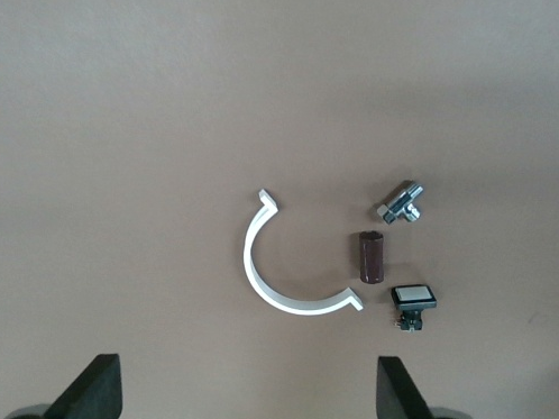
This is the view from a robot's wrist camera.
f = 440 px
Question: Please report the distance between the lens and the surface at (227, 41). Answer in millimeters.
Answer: Approximately 478mm.

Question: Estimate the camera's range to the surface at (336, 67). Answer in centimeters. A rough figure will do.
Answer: Approximately 49cm.

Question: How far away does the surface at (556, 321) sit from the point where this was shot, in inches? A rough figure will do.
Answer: Approximately 23in.

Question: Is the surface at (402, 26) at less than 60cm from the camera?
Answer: Yes.

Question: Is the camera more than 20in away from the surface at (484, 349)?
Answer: Yes.

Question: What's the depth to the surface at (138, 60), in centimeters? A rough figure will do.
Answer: Approximately 48cm.

